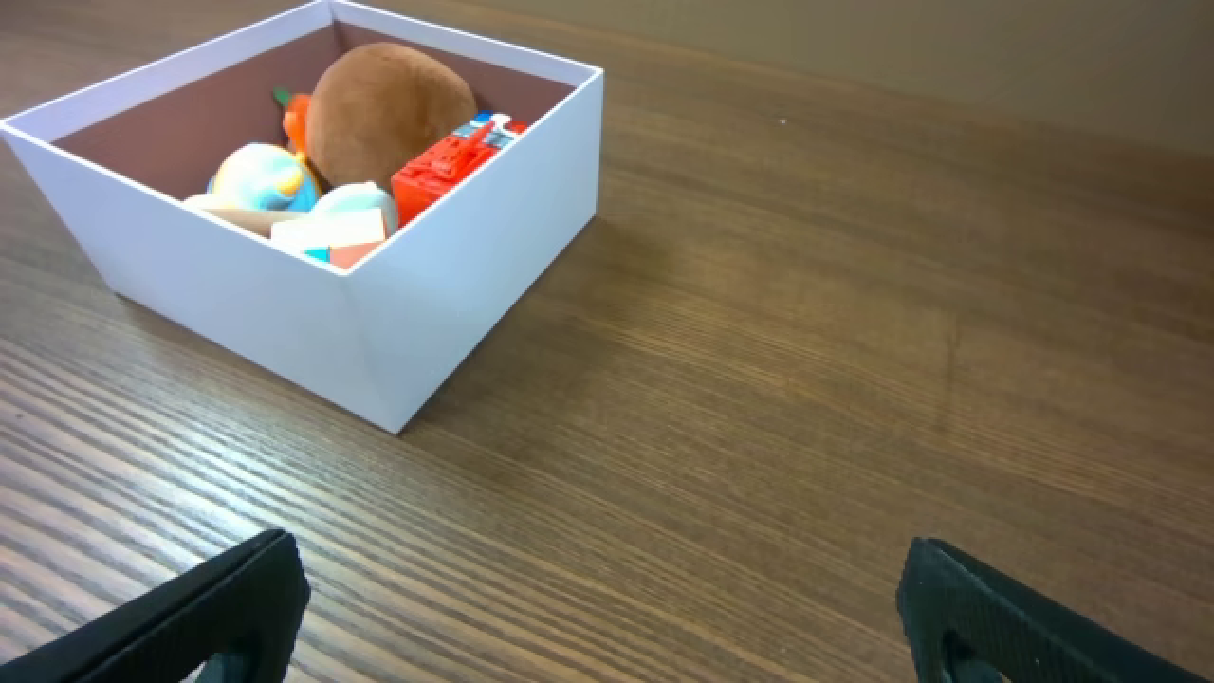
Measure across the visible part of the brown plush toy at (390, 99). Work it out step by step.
Physical size ~ 8.5 cm
Edge pixels: (315, 163), (437, 61)
Size in the image = sqrt((437 - 315)**2 + (163 - 61)**2) = 159 px
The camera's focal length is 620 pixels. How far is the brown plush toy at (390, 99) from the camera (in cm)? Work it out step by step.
Depth = focal length * physical size / size in the image = 620 * 8.5 / 159 = 33.1 cm
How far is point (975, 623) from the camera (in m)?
0.076
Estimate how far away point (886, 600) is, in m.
0.228
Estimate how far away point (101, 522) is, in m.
0.231
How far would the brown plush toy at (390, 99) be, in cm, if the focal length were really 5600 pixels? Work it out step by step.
Depth = focal length * physical size / size in the image = 5600 * 8.5 / 159 = 299.4 cm
